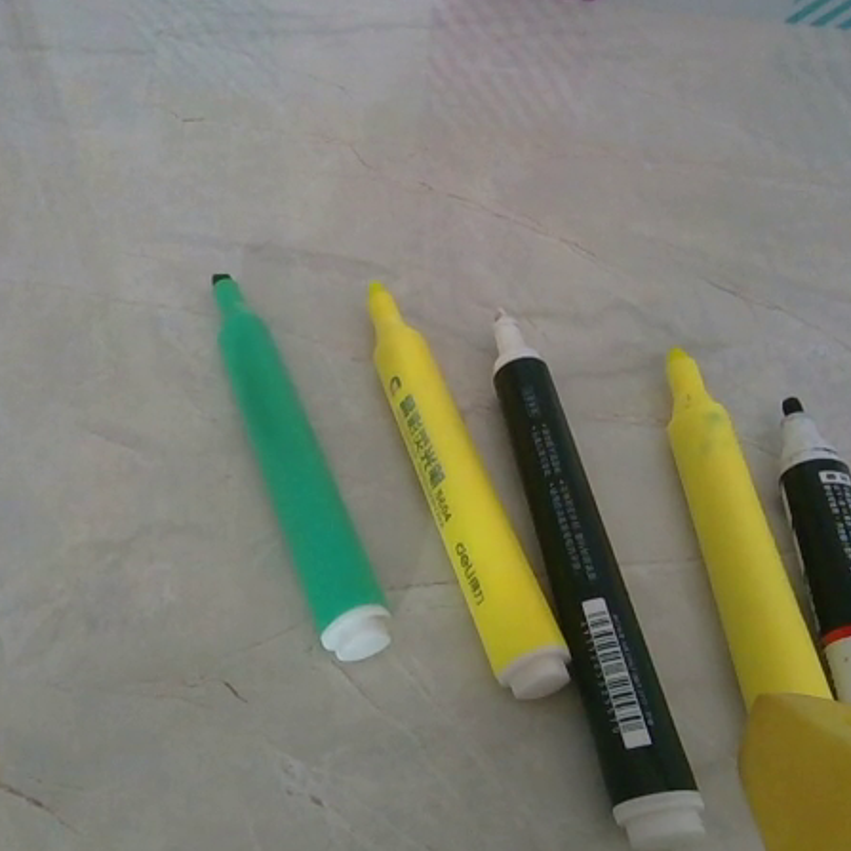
[request] Would you mind estimating how wide the green highlighter at 299,474 is? Give it in cm.
[reply] approx. 1.5cm
[request] Next, the distance between the green highlighter at 299,474 and the black marker at 596,589. Give it in cm.
[reply] approx. 6.8cm
[request] need width of the yellow highlighter at 457,494
Give it in cm.
[reply] approx. 1.5cm
[request] What distance separates the yellow highlighter at 457,494 from the black-and-white marker at 836,551? Give it in cm.
[reply] approx. 8.2cm
[request] Figure out whether the yellow highlighter at 457,494 or the pale marble-patterned table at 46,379 is nearer the camera.
[reply] the yellow highlighter
